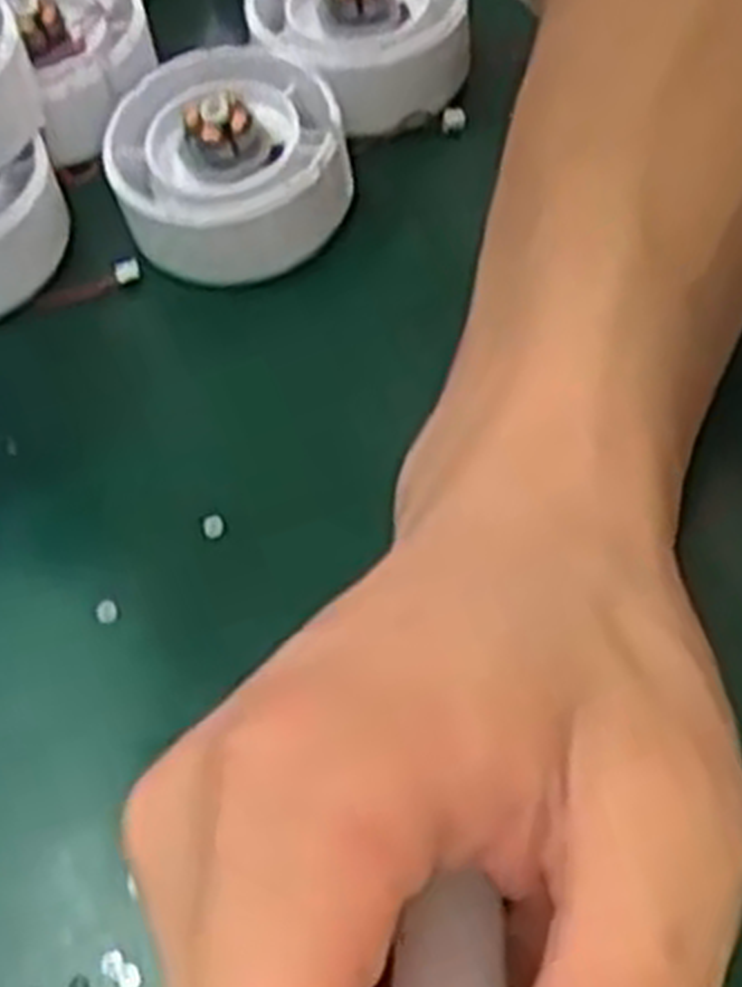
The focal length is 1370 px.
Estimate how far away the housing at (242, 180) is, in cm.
31.5
